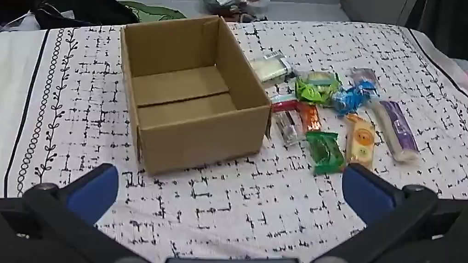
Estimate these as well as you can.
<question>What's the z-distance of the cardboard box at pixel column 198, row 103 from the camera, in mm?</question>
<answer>Around 505 mm.</answer>
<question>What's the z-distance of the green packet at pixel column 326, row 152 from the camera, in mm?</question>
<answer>Around 439 mm.</answer>
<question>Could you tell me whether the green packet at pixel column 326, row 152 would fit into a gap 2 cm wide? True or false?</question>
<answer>false</answer>
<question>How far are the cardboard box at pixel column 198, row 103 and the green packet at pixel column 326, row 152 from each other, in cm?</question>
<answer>19.8 cm</answer>
